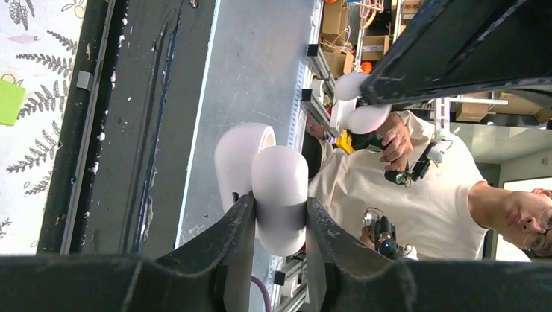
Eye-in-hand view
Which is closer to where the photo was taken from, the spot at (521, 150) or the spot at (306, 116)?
spot at (306, 116)

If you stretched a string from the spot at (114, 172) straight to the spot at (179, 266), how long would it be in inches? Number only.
9.6

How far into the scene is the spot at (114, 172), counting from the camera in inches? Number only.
11.1

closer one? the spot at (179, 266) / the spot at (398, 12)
spot at (179, 266)

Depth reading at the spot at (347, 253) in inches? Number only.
3.2

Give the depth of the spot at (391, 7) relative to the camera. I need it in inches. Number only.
144.0

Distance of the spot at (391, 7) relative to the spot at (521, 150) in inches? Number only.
92.5

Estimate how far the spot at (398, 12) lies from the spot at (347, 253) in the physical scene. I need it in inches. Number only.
163.8

